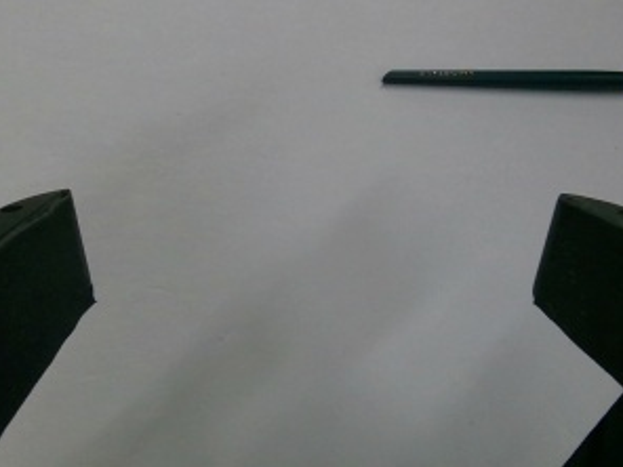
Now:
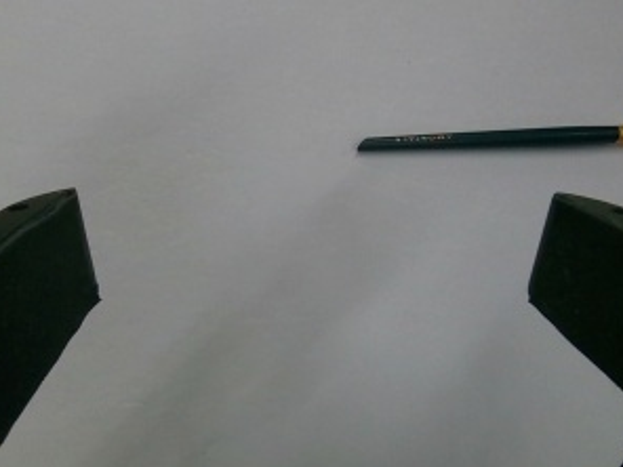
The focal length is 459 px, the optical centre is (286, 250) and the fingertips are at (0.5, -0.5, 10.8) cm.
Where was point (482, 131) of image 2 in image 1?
[504, 71]
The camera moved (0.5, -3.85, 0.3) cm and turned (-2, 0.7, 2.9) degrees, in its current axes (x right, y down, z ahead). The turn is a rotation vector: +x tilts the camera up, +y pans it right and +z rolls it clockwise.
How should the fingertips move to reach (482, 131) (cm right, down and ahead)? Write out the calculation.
Match in image 1: (504, 71)
Lens distortion: small
Without the rotation = (504, 71) rotated by (2, -0.7, -2.9) degrees = (491, 43)
Disparity in y = 43 - 131 = -88 px
Pixels from centre = 43 - 250 = -207 px
Depth = (focal length × move down - pixels from centre × move ahead) / disparity = (459 × (-3.85) - (-207) × 0.3) / (-88) = (-1767.15 - (-62.1)) / (-88) = -1705.05 / (-88) = 19.4 cm
Right of the camera = (x - centre x) × depth / focal length = (482 - 286) × 19.4 / 459 = 8.3 cm
Down from the camera = (y - centre y) × depth / focal length = (131 - 250) × 19.4 / 459 = -5.0 cm
From the fingertips = (right, down, depth) - fingertips = (8.3, -5.0, 19.4) - (0.5, -0.5, 10.8) = (7.8, -4.5, 8.6) cm
Between the fingers? no
